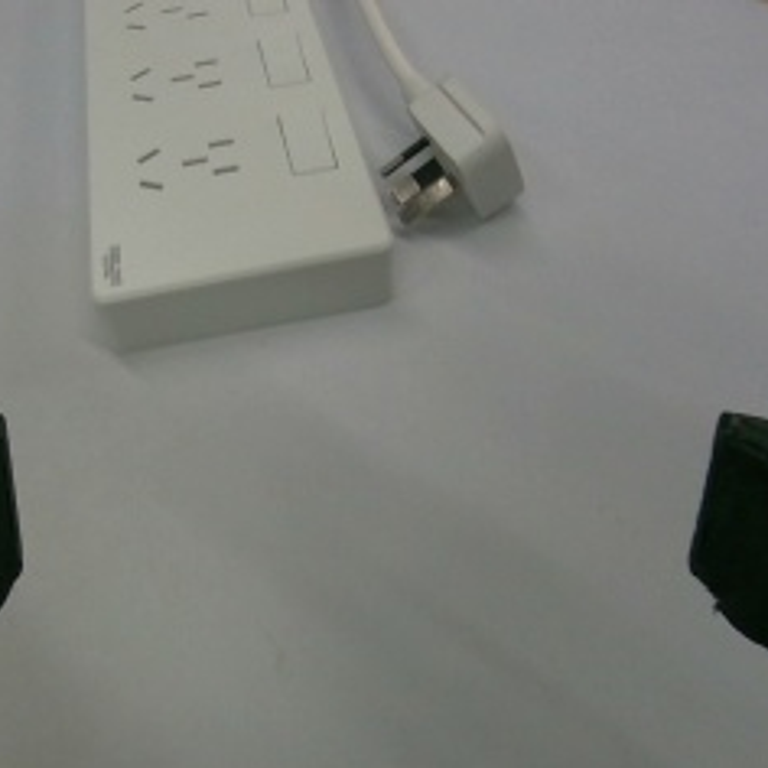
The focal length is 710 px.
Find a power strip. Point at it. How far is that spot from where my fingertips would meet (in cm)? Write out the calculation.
Where the fingertips would meet: at (344, 431), depth ≈ 11.2 cm
Power strip: at (239, 232), depth ≈ 20.3 cm
Forward = object depth − fingertip depth = 20.3 − 11.2 = 9.1 cm
Right of the fingertips ≈ -2.3 cm
Down from the fingertips ≈ -5.2 cm
Distance = √(forward² + right² + down²) = √(9.1² + (-2.3)² + (-5.2)²) = 10.7 cm
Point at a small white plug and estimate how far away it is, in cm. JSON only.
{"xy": [460, 161], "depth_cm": 20.4}
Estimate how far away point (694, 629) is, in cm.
16.1
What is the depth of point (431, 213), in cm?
23.5
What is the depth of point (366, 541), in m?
0.178
